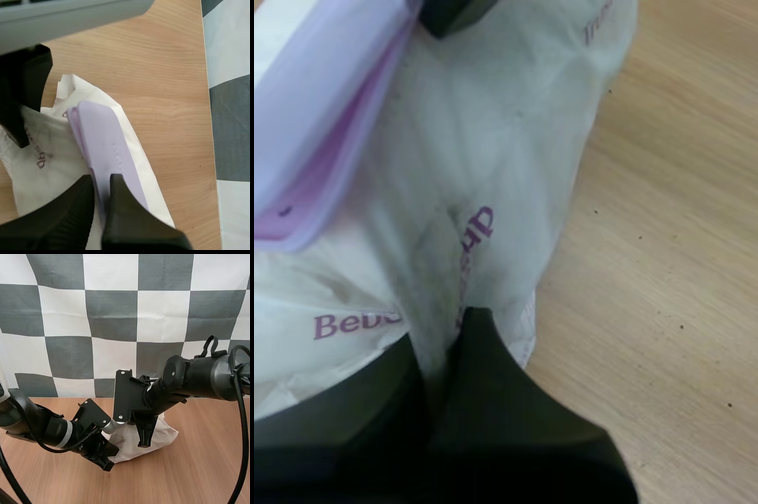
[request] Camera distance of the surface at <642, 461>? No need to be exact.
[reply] 14 cm
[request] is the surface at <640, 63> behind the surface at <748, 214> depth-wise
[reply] yes
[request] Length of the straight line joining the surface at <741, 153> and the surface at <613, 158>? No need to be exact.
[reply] 7 cm
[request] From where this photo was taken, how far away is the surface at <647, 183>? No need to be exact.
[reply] 19 cm
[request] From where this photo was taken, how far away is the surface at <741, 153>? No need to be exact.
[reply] 21 cm
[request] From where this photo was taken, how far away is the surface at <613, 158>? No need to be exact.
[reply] 19 cm
